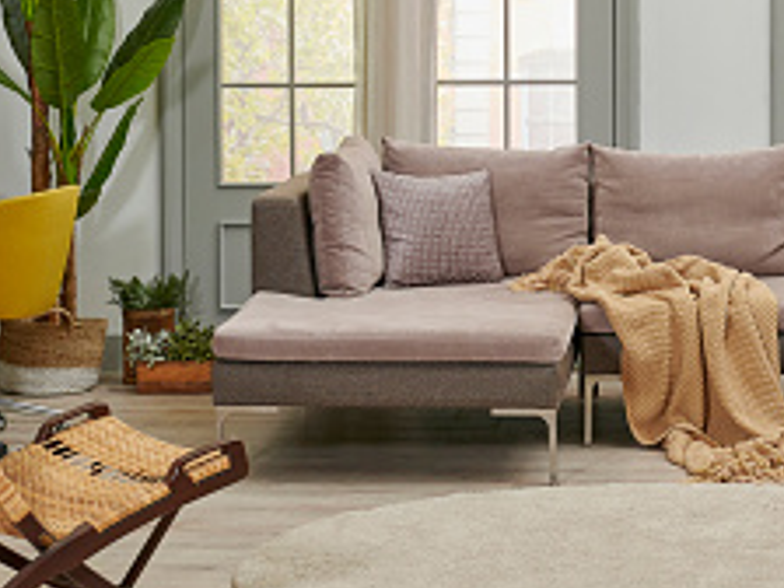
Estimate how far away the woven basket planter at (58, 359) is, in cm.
790.2
